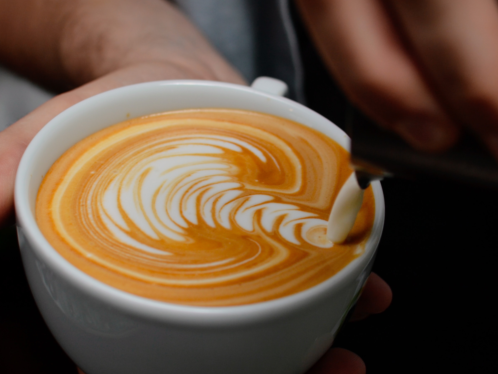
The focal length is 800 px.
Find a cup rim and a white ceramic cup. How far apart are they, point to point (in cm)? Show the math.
Cup rim: pixel (148, 303), depth ≈ 21.4 cm
White ceramic cup: pixel (171, 330), depth ≈ 21.5 cm
Difference across the image ≈ 0.9 cm
Depth difference = 21.5 − 21.4 = 0.1 cm
Total distance = √(difference across the image² + depth difference²) = √(0.9² + 0.1²) = 0.9 cm
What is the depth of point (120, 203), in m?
0.272
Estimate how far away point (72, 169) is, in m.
0.282
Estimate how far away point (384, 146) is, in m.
0.200
